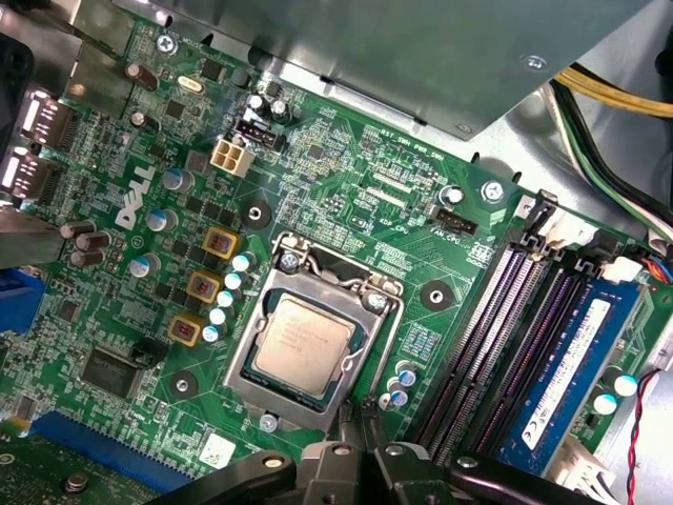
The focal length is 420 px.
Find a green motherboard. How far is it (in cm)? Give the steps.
Pixel: (351, 184)
Edges: (161, 462), (321, 98)
Size in the image = √((321 − 161)² + (462 − 98)²) = 398 px
Physical size ≈ 15.9 cm
Distance = focal length × physical size ÷ size in the image = 420 × 15.9 ÷ 398 = 16.8 cm
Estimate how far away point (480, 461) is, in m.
0.103
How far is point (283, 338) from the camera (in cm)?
15.6
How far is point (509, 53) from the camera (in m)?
0.087
